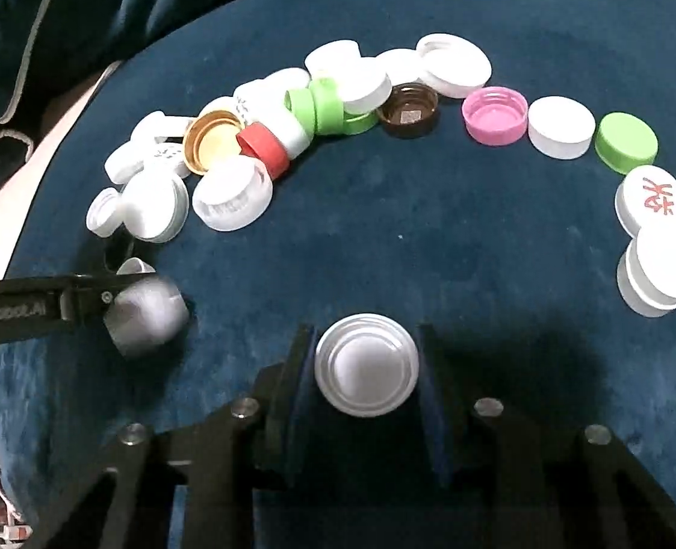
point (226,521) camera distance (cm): 4.9
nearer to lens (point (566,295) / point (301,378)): point (301,378)
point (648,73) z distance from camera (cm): 13.9
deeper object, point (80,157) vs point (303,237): point (80,157)
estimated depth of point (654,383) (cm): 9.6
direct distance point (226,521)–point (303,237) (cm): 13.5
